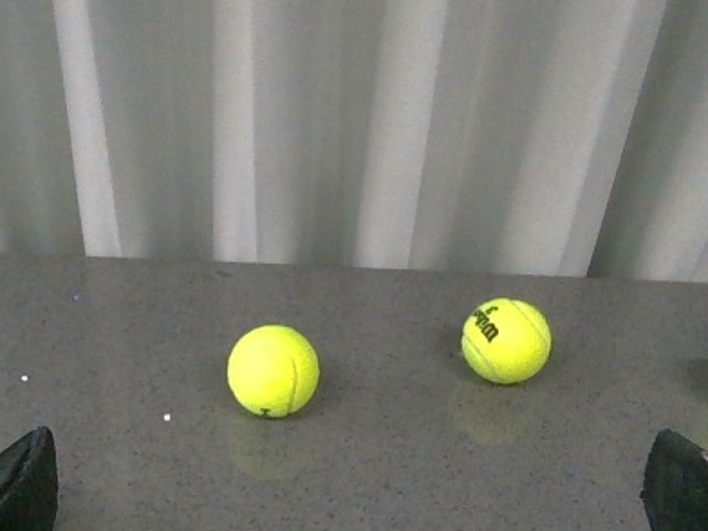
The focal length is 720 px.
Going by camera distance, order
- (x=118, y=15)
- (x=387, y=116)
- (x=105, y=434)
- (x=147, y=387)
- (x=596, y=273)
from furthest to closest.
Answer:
(x=596, y=273) > (x=387, y=116) > (x=118, y=15) > (x=147, y=387) > (x=105, y=434)

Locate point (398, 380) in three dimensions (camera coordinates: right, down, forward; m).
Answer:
(0.035, 0.093, 0.588)

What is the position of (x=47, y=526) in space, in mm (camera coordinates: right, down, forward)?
(-42, 36, 93)

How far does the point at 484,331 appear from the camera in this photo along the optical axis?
0.575 m

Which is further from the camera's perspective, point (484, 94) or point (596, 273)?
point (596, 273)

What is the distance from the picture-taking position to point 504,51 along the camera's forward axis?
0.680 metres

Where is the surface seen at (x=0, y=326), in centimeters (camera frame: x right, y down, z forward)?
(-30.9, 5.2, 60.2)

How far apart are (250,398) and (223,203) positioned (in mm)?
262

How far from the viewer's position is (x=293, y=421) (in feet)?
1.731

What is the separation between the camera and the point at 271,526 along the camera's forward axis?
1.433ft

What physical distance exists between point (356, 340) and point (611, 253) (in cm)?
32.1

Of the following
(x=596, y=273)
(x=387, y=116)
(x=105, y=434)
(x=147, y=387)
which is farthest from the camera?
(x=596, y=273)

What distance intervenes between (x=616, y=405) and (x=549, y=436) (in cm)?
7.8

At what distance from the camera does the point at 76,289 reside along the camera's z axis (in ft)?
2.192

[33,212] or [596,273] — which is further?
[596,273]

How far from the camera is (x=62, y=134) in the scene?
68.1 cm

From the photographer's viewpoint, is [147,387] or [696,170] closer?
[147,387]

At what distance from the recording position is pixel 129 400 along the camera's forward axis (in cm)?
53.1

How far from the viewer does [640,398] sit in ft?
1.966

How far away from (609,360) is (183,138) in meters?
0.440

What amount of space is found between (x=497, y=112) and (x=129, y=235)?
38.0cm

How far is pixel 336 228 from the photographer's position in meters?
0.753

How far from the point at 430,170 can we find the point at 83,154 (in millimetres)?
331
